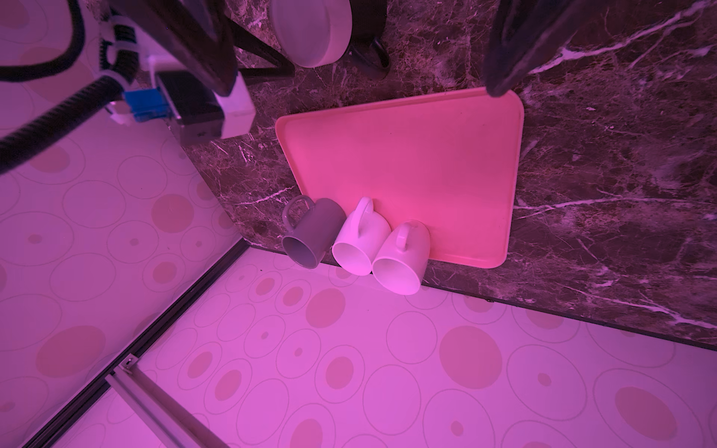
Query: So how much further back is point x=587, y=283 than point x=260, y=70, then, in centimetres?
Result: 13.3 centimeters
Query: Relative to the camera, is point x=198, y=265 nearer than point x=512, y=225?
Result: No
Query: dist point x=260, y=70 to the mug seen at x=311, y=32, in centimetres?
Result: 5.7 centimeters
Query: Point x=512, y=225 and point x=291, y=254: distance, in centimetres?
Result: 38.2 centimeters
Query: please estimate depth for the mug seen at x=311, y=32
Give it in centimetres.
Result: 22.9 centimeters
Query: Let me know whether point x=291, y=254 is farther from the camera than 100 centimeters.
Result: No
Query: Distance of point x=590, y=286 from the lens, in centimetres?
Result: 37.0 centimeters
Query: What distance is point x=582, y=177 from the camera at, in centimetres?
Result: 29.1 centimeters
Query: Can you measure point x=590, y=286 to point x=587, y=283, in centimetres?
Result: 0.7 centimeters
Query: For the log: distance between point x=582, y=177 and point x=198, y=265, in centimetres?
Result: 93.0 centimeters
